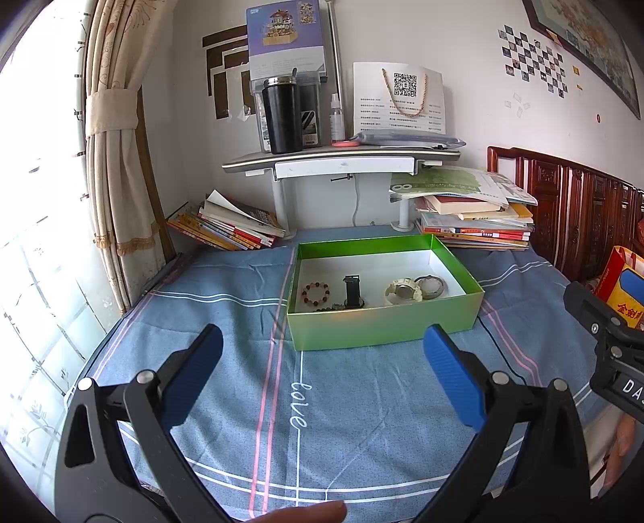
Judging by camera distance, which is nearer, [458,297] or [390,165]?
[458,297]

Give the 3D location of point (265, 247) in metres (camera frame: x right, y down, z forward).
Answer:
(-0.148, -0.022, 0.638)

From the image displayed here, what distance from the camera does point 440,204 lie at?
462 millimetres

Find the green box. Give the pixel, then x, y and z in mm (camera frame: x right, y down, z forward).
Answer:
(382,326), at (81, 94, 312)

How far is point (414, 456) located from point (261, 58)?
31.50 inches

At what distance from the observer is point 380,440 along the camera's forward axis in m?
0.21

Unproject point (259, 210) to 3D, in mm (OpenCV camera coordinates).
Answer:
(-186, -136, 719)

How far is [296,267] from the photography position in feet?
1.34

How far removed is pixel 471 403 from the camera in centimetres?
6.0

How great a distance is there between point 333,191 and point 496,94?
0.68 m

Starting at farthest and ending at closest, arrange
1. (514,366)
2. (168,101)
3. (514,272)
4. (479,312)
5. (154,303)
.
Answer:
(168,101)
(154,303)
(514,272)
(479,312)
(514,366)

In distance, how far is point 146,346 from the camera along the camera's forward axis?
13.45 inches

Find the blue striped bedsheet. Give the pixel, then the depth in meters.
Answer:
(354,402), 0.256 meters

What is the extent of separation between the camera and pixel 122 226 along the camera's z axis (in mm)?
394

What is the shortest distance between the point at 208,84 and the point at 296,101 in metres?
0.38

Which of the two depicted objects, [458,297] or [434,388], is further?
[458,297]

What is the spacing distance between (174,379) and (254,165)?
1.363 ft

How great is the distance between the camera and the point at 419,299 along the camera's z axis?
1.247 ft

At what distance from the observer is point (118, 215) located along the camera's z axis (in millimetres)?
382
